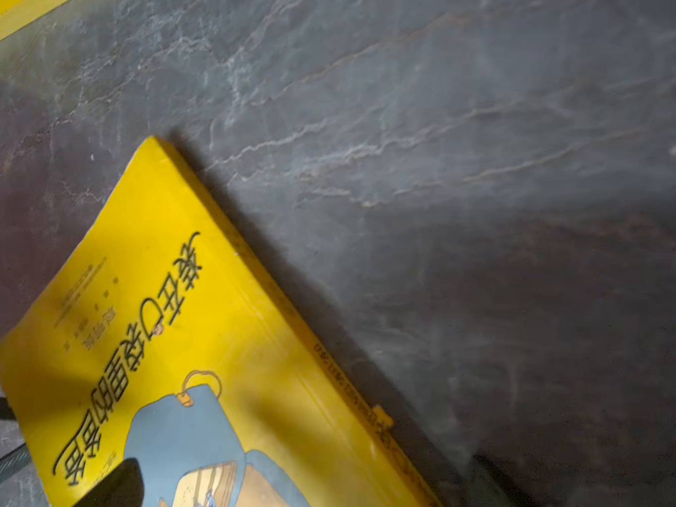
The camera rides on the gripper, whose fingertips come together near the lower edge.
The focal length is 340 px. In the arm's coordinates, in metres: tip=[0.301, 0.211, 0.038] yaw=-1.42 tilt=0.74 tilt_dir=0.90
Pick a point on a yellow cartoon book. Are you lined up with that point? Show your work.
Yellow cartoon book: pixel (163, 362)
Going straight down, the gripper lands at: (313, 463)
Error right in the image ≈ -0.067 m
Error up in the image ≈ 0.024 m
Image right, in the arm's axes = (cos(yaw), sin(yaw)) = (cos(-1.42), sin(-1.42)) = (0.150, -0.989)
Image up, in the arm's axes = (-sin(yaw), cos(yaw)) = (0.989, 0.150)
Move = error right × image right + error up × image up = -0.067 × (0.150, -0.989) + 0.024 × (0.989, 0.150) = (0.014, 0.070) m
Target = tip + move = (0.301, 0.211) + (0.014, 0.070) = (0.315, 0.281) m
Length of the move = √(0.014² + 0.070²) = 0.071 m
Lined up (within 0.02 m)? 0.071 ≥ 0.02, so no
